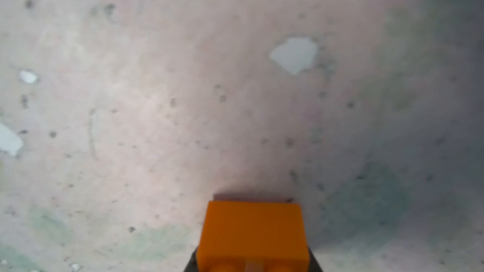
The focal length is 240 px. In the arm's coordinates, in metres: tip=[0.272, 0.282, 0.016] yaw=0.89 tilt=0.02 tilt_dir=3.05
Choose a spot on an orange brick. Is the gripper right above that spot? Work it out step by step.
Orange brick: pixel (252, 229)
Spot straight below the gripper: (246, 253)
Offset right in the image ~ 0.002 m
Offset up in the image ~ 0.023 m
Image right, in the arm's axes = (cos(yaw), sin(yaw)) = (cos(0.89), sin(0.89)) = (0.629, 0.777)
Image up, in the arm's axes = (-sin(yaw), cos(yaw)) = (-0.777, 0.629)
Move = offset right * image right + offset up * image up = 0.002 * (0.629, 0.777) + 0.023 * (-0.777, 0.629) = (-0.017, 0.016) m
Goal = tip + move = (0.272, 0.282) + (-0.017, 0.016) = (0.255, 0.298) m
Length of the move = sqrt((-0.017)**2 + 0.016**2) = 0.023 m
Lined up (within 0.02 m)? 0.023 >= 0.02, so no
